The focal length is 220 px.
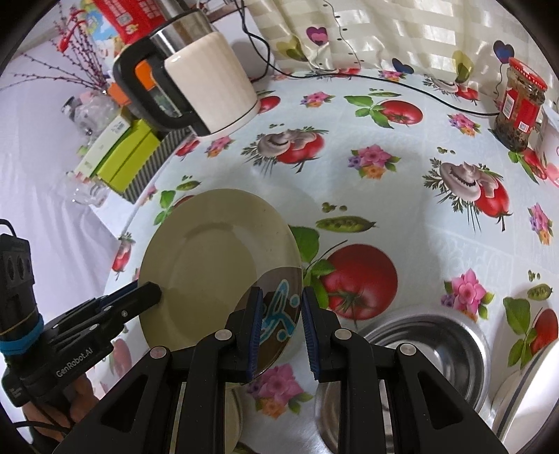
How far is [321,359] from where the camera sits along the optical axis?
6.8 centimetres

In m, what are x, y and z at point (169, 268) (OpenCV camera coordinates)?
(-0.091, 0.025, 0.162)

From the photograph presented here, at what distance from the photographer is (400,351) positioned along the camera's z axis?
6.2 centimetres

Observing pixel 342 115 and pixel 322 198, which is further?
pixel 342 115

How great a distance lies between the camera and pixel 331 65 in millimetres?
331

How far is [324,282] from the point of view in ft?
0.594

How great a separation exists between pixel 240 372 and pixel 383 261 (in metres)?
0.150

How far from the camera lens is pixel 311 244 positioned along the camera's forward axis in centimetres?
20.0

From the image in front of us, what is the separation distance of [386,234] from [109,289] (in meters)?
0.434

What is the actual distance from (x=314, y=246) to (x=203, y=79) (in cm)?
28.9

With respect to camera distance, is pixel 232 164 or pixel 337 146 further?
pixel 232 164

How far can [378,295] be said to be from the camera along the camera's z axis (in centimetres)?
16.0

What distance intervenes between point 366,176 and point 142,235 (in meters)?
0.343

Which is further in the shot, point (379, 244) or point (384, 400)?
point (379, 244)

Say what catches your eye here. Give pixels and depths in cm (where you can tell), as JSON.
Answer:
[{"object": "cream kettle", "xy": [209, 80], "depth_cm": 24.9}, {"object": "red-lidded jar", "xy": [520, 104]}, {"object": "steel bowl", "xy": [429, 349], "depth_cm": 11.4}, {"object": "table", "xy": [401, 216], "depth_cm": 17.8}]

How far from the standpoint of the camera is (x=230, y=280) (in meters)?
0.141

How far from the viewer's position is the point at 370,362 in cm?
5.8

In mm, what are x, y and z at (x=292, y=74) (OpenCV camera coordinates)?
(30, -357, 371)
